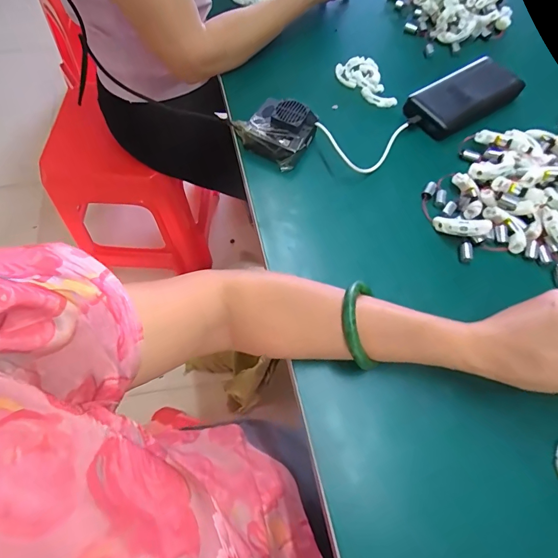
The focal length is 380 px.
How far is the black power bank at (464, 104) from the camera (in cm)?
51.7
